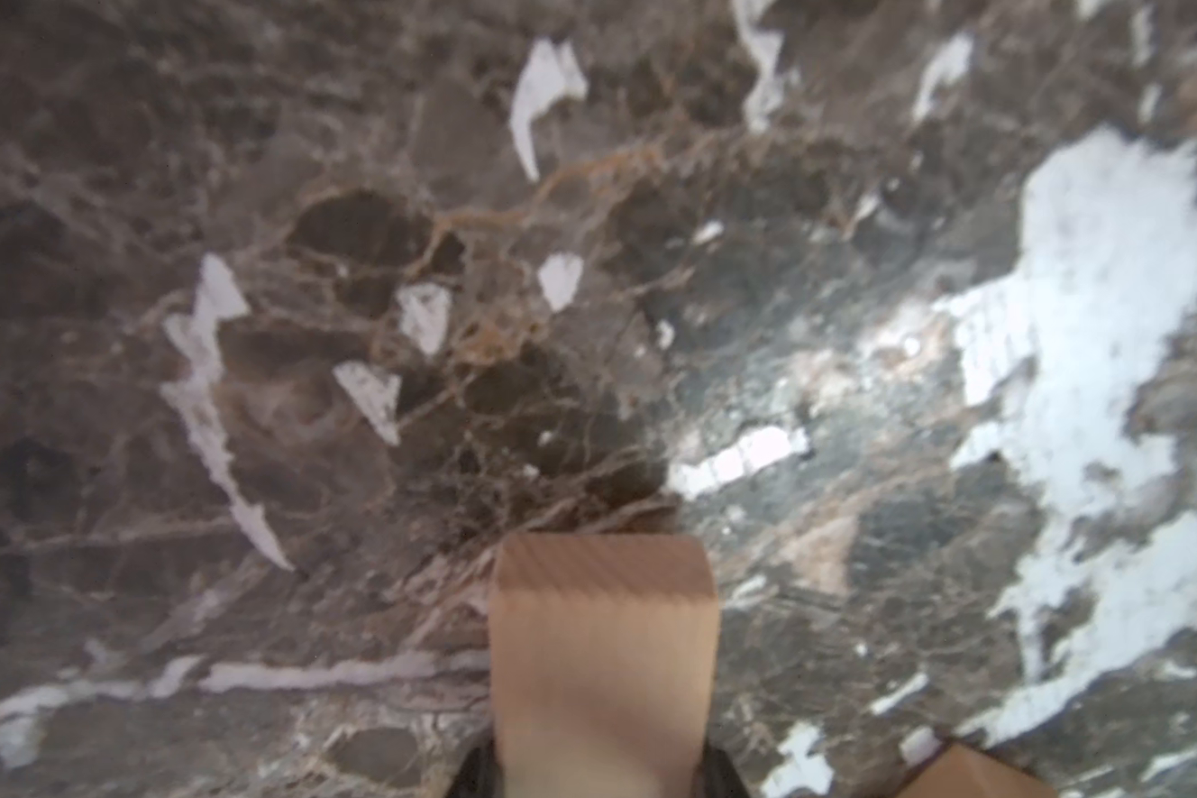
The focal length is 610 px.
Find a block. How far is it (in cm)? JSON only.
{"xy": [602, 607], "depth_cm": 7.5}
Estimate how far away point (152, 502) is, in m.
0.083
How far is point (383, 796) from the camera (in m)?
0.113
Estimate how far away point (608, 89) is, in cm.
6.5
